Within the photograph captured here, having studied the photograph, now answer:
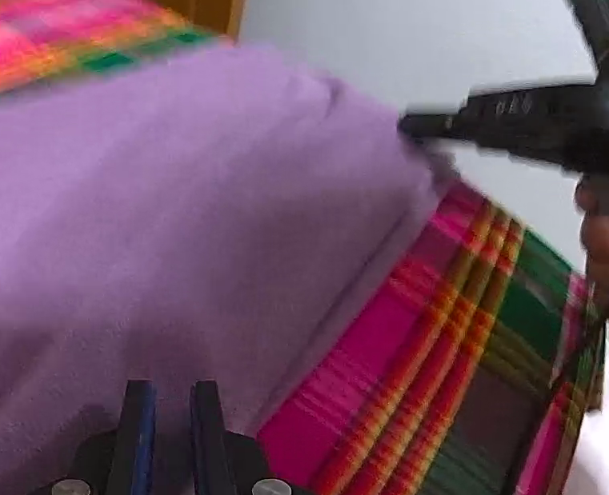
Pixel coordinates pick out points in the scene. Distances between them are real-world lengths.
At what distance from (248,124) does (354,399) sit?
14.4 centimetres

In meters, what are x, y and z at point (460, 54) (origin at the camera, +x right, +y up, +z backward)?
(0.382, 0.437, -1.050)

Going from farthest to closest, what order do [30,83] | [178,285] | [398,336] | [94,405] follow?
[30,83] → [398,336] → [178,285] → [94,405]

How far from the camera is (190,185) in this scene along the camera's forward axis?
196 millimetres

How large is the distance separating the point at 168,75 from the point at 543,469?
261mm

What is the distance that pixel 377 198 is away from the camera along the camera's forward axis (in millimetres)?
239

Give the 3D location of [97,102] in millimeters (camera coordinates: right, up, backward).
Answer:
(-96, 71, -214)

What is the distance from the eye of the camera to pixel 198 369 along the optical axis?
0.472 feet

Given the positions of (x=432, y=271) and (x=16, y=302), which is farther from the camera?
(x=432, y=271)

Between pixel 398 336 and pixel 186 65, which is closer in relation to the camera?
pixel 398 336

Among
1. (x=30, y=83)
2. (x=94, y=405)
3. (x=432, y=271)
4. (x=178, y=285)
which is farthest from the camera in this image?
(x=30, y=83)

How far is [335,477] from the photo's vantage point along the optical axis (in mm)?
141

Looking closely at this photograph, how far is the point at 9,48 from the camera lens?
0.286 meters

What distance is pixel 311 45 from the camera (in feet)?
4.309

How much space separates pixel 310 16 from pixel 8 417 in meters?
1.345

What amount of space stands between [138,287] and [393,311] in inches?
3.99

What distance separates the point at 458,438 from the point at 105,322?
0.423 ft

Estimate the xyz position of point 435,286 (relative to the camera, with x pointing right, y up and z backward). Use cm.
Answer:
(6.0, -1.7, -21.7)

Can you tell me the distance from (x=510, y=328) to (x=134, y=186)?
0.577 ft

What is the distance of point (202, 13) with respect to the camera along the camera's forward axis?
3.679 ft

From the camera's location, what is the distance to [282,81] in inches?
11.29

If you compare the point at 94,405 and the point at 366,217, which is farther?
the point at 366,217

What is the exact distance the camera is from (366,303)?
19.6cm
